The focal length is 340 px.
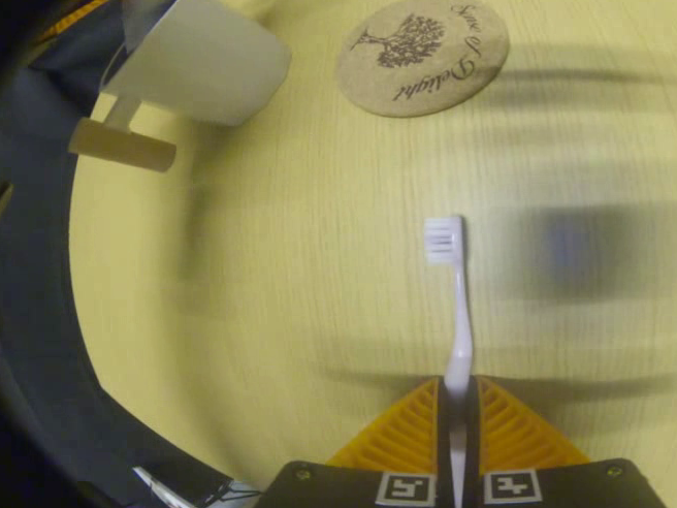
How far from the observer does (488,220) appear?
117 mm

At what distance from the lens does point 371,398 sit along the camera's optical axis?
0.480 feet

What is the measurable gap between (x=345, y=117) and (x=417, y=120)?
0.126 feet

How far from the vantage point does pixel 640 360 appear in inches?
3.26

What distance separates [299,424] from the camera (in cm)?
17.3

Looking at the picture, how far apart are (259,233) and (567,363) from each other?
16.4 centimetres

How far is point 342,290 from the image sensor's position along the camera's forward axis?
151mm

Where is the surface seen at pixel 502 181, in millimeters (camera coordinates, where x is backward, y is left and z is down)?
(-113, -62, -33)

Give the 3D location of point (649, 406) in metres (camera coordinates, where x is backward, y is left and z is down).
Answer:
(-0.078, -0.122, 0.078)

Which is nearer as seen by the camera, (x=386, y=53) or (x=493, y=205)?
(x=493, y=205)

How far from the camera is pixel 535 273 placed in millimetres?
107

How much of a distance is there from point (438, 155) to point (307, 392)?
14.9 cm

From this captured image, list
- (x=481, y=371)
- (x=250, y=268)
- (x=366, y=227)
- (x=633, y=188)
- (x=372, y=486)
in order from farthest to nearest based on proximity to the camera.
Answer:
(x=250, y=268)
(x=366, y=227)
(x=481, y=371)
(x=633, y=188)
(x=372, y=486)

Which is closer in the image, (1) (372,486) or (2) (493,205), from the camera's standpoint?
(1) (372,486)

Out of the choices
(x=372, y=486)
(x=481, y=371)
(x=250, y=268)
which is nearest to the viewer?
(x=372, y=486)

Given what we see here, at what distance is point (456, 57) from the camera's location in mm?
119

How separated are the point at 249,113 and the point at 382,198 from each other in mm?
112

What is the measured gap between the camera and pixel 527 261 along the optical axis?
10.9 centimetres

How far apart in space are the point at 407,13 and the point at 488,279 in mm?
162

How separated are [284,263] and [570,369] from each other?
143 mm

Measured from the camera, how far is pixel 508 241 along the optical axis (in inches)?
4.44

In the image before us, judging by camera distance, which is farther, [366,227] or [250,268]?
[250,268]

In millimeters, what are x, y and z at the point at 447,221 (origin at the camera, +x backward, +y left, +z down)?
(-123, -42, -15)
